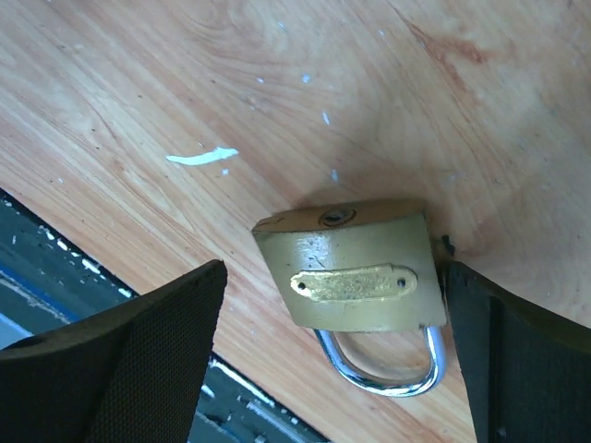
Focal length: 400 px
The padlock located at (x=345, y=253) closer than 3 cm to the fingertips? (Y/N) Answer: Y
